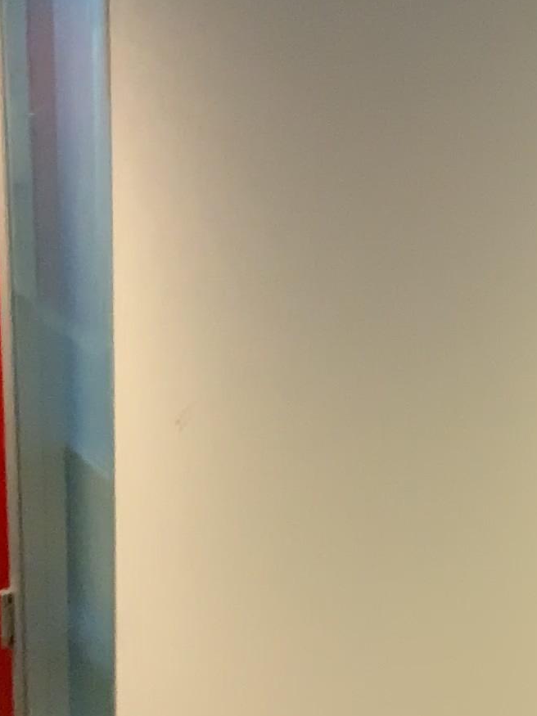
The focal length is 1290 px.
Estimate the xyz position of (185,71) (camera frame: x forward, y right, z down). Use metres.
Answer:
(1.66, -0.10, -0.36)

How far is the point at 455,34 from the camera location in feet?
3.83

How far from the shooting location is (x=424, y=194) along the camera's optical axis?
4.04ft

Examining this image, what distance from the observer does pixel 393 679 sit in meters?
1.36

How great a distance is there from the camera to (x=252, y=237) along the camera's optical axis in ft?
5.04

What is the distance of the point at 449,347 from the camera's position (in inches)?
47.9

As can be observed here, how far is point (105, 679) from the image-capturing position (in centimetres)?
241

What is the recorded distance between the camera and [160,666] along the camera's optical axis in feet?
6.31

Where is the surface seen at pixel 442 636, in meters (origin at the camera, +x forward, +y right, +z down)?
(1.27, 0.17, 0.28)

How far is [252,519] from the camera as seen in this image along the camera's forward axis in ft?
5.25

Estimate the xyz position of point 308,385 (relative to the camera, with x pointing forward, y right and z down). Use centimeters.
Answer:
(145, 4, 3)

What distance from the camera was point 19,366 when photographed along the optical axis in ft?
8.09
